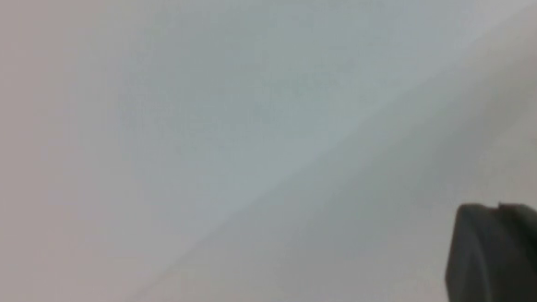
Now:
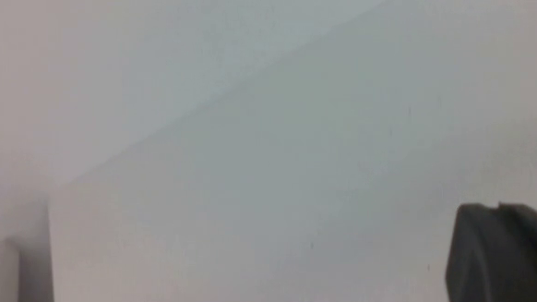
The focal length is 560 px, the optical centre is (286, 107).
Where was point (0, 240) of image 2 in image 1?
out of view
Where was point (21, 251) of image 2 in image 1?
out of view
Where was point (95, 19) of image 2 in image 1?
[63, 196]
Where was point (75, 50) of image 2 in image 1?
[41, 225]
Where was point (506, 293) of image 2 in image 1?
on the gripper
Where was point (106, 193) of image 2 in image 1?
out of view
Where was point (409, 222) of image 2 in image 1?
out of view
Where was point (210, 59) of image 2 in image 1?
[173, 219]
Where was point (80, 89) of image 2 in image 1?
[44, 261]
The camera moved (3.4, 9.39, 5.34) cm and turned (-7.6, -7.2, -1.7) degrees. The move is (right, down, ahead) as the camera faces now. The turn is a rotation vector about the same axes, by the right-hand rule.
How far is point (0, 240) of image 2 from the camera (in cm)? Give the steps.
Match in image 1: out of view, so can't triangulate
Depth ~ 65.5 cm
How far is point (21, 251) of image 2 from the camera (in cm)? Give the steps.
Match in image 1: out of view, so can't triangulate
Depth ~ 67.5 cm
